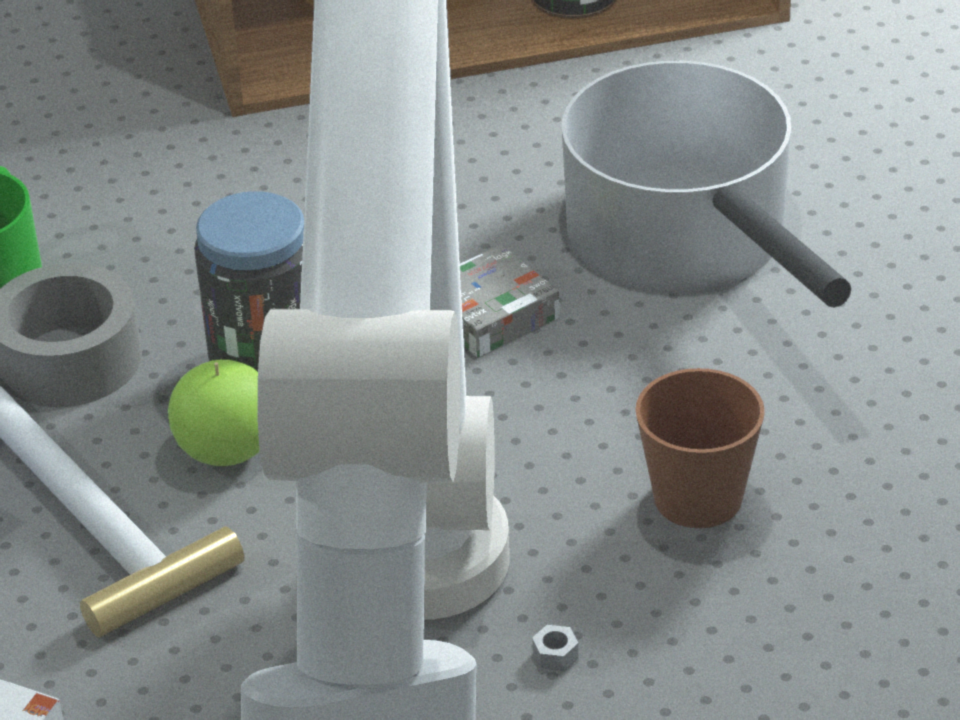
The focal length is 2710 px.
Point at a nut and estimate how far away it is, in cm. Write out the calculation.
Location: (555, 639)
Edge pixels: (533, 648), (577, 648)
Size in the image = 577 − 533 = 44 px
Actual size ≈ 2.8 cm
Distance = focal length × actual size / size in the image = 2710 × 2.8 / 44 = 172.5 cm
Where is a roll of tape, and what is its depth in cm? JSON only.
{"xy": [74, 359], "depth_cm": 190.8}
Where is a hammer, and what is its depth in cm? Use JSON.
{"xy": [115, 532], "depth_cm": 179.5}
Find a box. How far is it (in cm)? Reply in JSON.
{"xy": [502, 300], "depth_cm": 196.5}
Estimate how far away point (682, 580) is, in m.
1.775
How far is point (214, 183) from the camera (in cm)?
213.6
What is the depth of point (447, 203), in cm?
159.0
